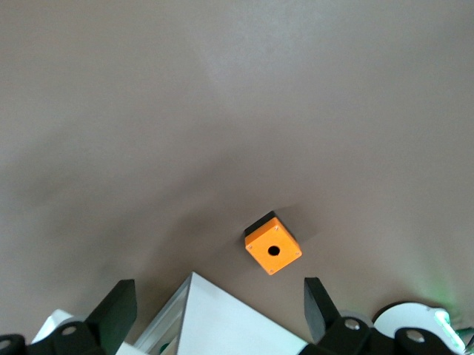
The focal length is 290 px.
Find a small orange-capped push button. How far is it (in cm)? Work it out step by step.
Position in the image: (272, 245)
Endpoints: (254, 223), (286, 265)
Size in the image = √((286 − 254)² + (265 − 223)²) = 53 px
Actual size ≈ 9.6 cm
Distance from the camera = focal length × actual size / size in the image = 290 × 9.6 / 53 = 52.5 cm
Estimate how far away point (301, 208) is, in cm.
55.1
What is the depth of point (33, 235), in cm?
56.3
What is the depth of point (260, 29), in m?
0.454
